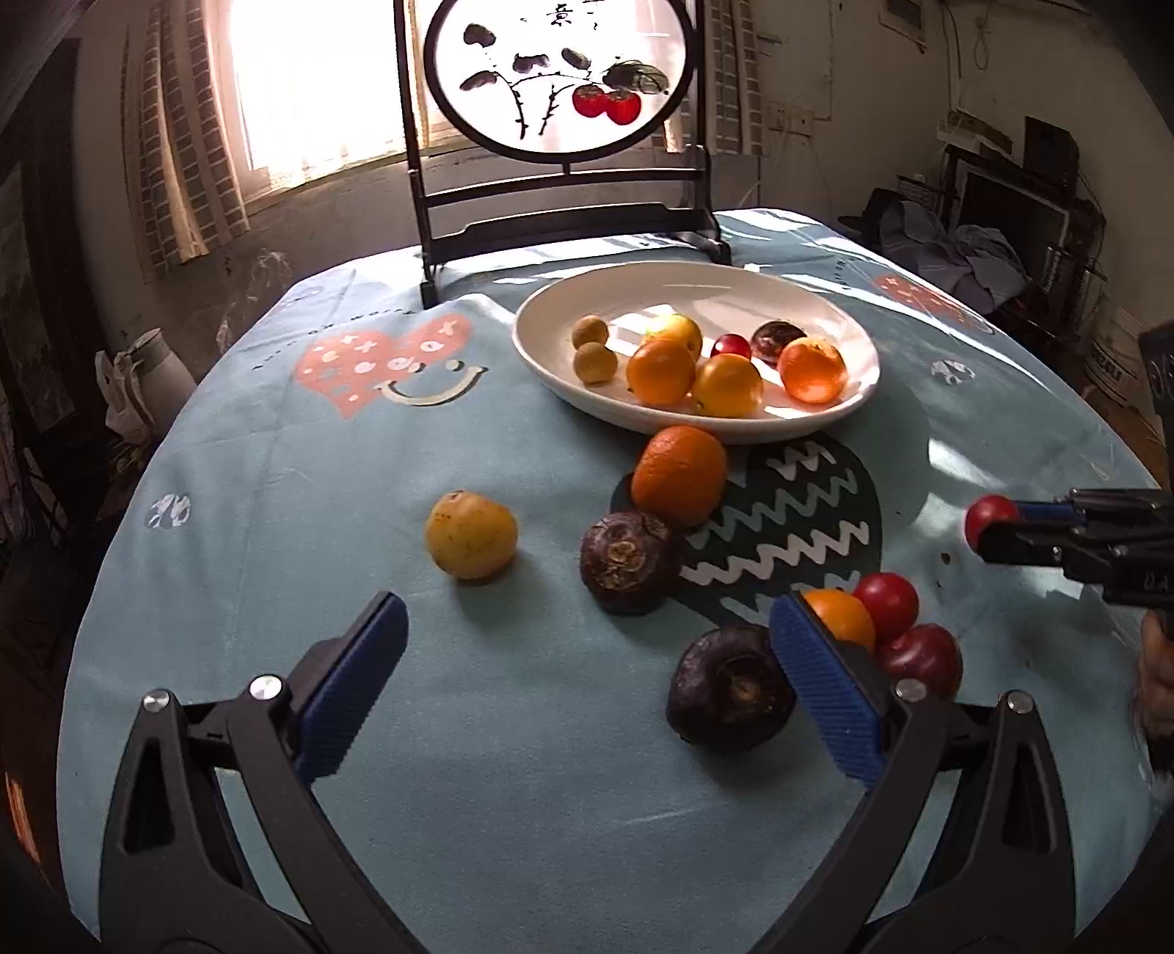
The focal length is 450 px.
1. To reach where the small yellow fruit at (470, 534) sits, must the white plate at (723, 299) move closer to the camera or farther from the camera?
Closer.
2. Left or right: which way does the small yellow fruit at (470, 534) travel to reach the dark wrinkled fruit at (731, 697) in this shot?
Right.
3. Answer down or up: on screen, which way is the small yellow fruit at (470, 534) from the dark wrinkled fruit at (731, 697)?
Up.
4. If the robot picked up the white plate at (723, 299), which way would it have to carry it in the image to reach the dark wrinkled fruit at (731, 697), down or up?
Down.
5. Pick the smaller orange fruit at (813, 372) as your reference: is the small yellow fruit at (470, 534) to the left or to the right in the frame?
Left.
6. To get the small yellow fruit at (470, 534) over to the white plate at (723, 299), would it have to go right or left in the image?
Right.
